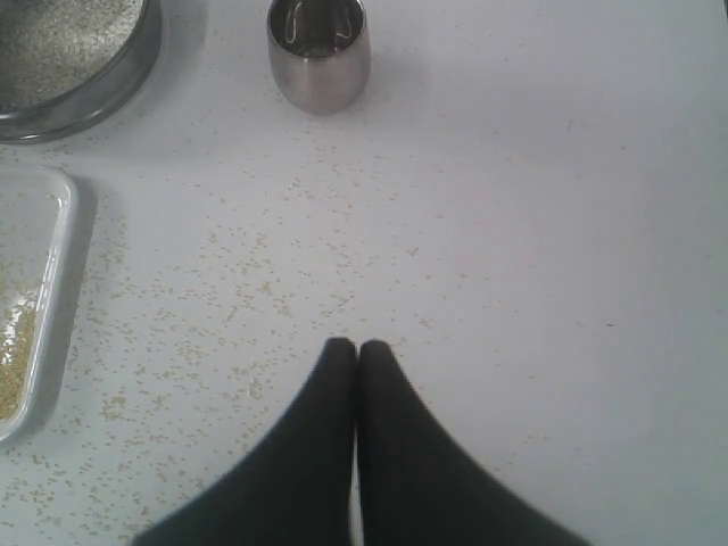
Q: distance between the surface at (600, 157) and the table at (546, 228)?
about 3.0 in

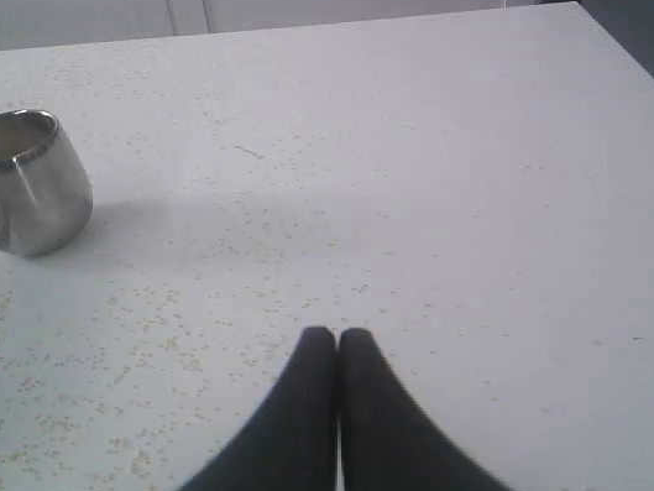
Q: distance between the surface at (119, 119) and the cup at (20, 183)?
about 7.7 in

